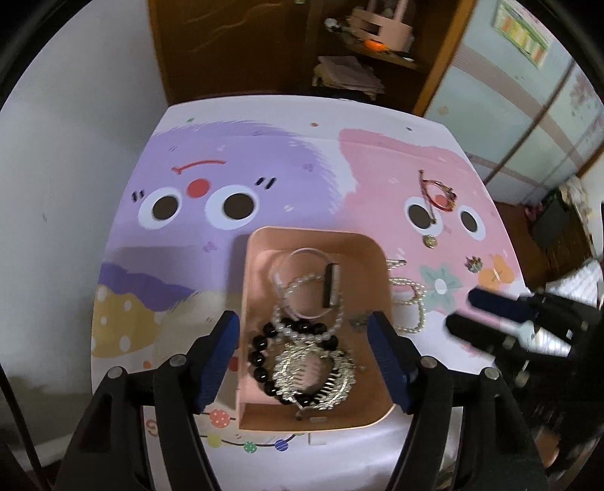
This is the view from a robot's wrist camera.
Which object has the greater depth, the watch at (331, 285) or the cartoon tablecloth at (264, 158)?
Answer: I think the cartoon tablecloth.
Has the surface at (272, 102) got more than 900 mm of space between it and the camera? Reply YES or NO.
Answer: NO
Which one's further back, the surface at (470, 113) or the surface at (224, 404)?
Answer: It would be the surface at (470, 113).
